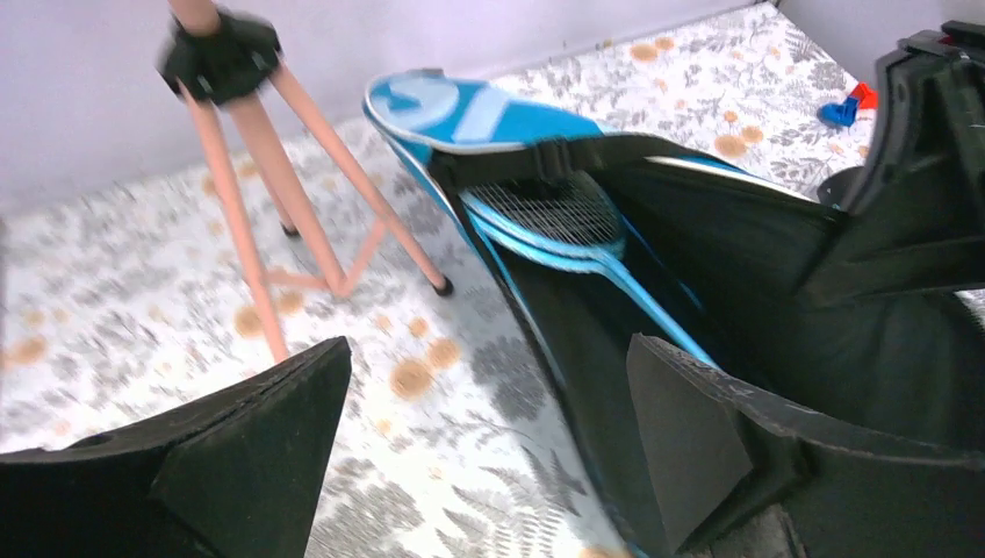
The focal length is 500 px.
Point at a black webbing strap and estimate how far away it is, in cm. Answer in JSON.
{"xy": [555, 157], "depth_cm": 28.5}
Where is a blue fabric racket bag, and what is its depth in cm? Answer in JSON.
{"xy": [750, 326], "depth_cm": 29.2}
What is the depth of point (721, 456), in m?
0.086
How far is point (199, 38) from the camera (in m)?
0.256
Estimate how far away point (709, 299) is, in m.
0.306
